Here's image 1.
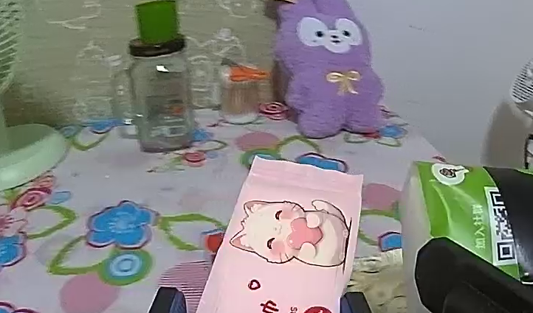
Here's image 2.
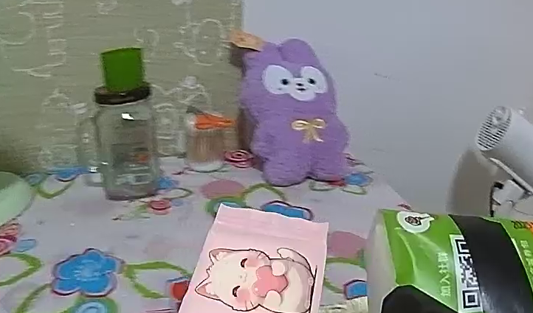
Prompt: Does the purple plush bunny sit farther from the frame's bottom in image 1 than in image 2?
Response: yes

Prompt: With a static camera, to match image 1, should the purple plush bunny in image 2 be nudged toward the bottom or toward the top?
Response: toward the top

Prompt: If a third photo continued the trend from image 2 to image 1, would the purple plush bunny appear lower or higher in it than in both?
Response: higher

